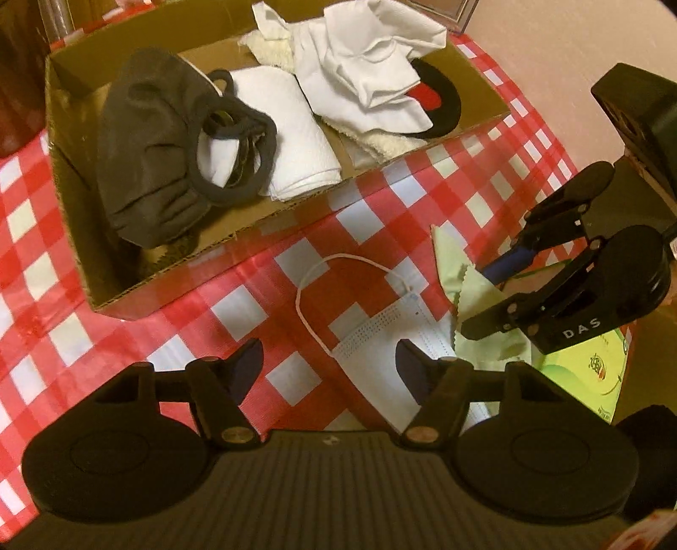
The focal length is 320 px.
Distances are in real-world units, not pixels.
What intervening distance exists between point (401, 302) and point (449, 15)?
40.3 cm

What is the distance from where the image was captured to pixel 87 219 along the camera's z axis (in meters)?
0.137

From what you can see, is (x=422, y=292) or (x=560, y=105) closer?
(x=422, y=292)

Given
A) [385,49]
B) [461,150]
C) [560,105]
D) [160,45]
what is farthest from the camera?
[560,105]

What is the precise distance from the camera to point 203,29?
0.664ft

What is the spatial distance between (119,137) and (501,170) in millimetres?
334

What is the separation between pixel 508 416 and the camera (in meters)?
0.060

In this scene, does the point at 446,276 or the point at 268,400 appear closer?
the point at 268,400

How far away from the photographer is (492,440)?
5.4cm

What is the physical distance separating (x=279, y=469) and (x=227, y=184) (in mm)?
159

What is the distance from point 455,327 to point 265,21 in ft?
0.967

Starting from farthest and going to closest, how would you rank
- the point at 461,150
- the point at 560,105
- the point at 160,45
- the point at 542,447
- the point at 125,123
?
1. the point at 560,105
2. the point at 461,150
3. the point at 160,45
4. the point at 125,123
5. the point at 542,447

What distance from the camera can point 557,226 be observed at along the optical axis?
0.171 meters

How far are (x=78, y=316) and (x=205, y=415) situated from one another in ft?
0.530

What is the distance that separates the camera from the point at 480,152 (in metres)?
0.284

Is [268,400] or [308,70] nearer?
[268,400]

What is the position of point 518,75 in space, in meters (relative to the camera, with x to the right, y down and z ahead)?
(0.285, -0.291, 0.348)

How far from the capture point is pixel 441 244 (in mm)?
236

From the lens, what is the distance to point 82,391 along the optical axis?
145mm

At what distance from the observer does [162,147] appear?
0.131 meters

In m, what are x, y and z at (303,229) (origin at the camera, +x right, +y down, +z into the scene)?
(-0.019, -0.026, 0.213)

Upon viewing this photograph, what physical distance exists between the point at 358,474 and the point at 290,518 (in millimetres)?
16

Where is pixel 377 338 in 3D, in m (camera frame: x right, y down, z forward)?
(0.032, 0.047, 0.207)
